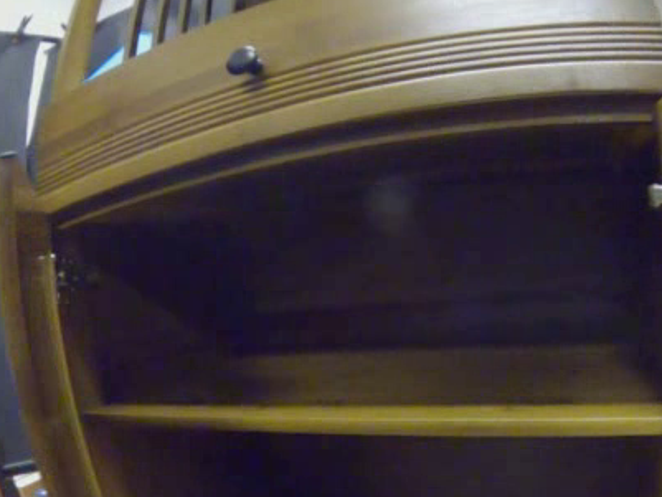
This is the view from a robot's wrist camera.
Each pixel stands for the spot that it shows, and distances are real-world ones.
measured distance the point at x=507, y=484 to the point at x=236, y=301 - 48.0 cm.
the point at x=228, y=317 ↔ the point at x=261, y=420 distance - 37.8 cm.
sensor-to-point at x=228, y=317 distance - 75.8 cm.
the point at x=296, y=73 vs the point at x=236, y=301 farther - The point at x=236, y=301.
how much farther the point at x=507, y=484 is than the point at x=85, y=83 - 13.6 cm.
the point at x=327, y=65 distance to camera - 35.6 cm.
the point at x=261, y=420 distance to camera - 39.4 cm.
